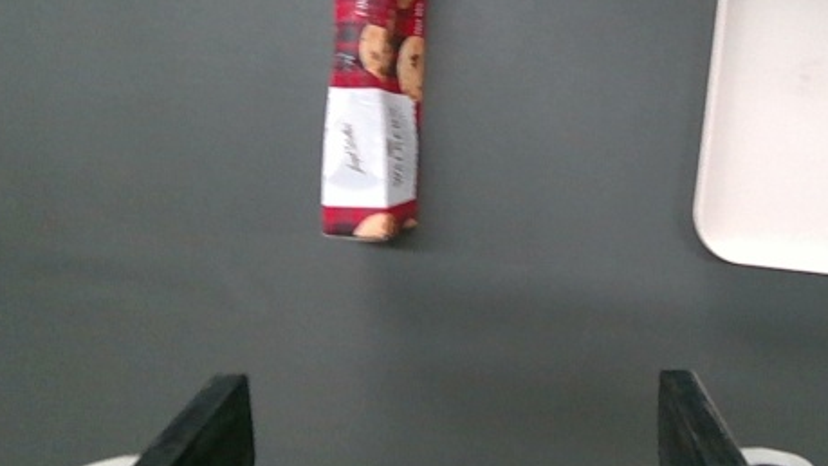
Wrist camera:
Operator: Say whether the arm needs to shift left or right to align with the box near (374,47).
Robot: My answer: left.
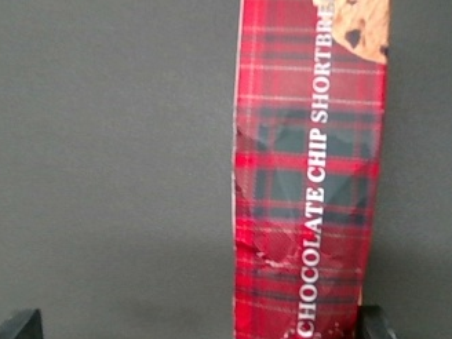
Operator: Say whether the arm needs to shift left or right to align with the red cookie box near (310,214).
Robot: My answer: right.
